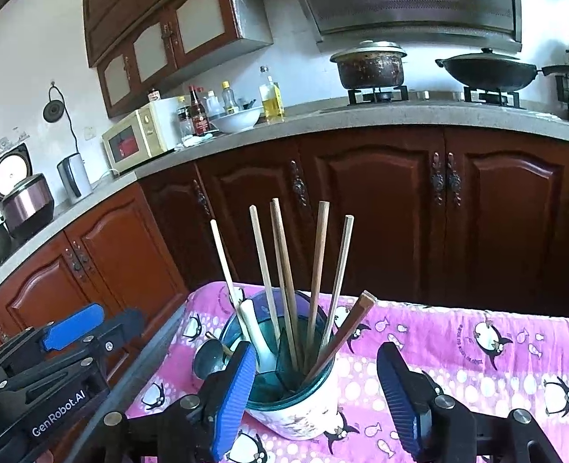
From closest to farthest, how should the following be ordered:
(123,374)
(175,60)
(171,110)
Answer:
(123,374), (175,60), (171,110)

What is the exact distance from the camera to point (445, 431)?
5.1 cm

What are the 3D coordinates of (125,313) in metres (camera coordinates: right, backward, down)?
(-0.103, -0.149, 0.047)

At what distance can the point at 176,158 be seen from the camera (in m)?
0.96

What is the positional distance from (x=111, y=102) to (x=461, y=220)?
1898 millimetres

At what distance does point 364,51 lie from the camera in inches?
26.69

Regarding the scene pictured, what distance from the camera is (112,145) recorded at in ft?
4.38

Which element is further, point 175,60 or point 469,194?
point 175,60

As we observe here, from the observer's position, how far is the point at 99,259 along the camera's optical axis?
3.111ft

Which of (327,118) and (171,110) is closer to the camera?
(327,118)

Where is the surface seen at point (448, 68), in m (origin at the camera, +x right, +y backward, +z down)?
(0.514, -0.685, -0.582)

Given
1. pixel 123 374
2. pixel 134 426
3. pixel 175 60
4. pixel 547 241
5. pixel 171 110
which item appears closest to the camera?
pixel 134 426

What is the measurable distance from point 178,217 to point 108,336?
1.07 metres

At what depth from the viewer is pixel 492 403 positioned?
202mm

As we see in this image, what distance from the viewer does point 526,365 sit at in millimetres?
205

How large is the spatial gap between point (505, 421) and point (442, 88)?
1.24 meters

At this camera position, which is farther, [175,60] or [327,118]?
[175,60]

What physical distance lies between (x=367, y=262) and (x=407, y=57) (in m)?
0.90

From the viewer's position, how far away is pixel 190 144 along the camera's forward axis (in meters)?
1.03

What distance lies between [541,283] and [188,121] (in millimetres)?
1563

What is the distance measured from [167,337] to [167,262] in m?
0.38

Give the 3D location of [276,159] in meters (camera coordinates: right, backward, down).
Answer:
(-0.026, -0.809, -0.218)

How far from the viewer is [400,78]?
73.5 centimetres
